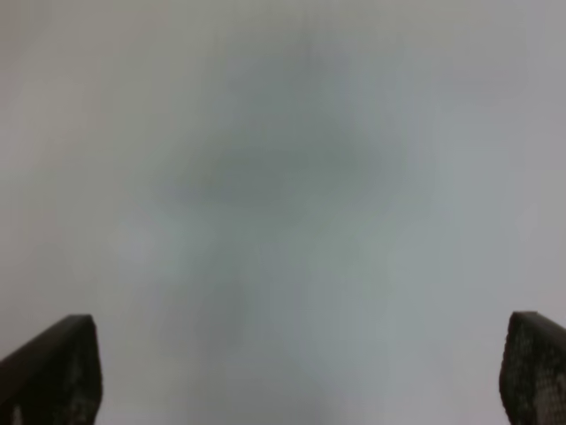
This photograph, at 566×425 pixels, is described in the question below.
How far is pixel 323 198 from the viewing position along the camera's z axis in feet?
1.31

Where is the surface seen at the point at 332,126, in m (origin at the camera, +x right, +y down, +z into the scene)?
(0.038, -0.069, 0.425)

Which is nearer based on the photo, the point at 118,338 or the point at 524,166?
the point at 118,338

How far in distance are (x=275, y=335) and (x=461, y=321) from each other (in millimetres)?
126

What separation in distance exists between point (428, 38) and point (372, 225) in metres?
0.18

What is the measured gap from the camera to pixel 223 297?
1.201ft

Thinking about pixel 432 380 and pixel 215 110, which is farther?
pixel 215 110

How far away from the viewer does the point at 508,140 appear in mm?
427

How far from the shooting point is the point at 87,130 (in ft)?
1.36

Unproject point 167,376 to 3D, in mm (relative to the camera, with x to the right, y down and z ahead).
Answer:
(-74, 103, 343)

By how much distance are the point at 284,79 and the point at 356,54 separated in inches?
2.61

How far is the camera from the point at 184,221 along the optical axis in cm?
38.7

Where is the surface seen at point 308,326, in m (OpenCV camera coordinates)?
(0.016, 0.075, 0.360)

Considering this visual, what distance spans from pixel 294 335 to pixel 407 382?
7.8cm

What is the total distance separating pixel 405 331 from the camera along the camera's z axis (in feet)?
1.19

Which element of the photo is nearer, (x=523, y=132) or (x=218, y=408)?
(x=218, y=408)

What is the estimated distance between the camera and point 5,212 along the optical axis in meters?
0.38

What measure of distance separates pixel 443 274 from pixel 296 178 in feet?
0.41

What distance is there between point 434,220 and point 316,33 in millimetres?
190

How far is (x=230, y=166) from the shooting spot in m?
0.41

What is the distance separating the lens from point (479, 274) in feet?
1.25
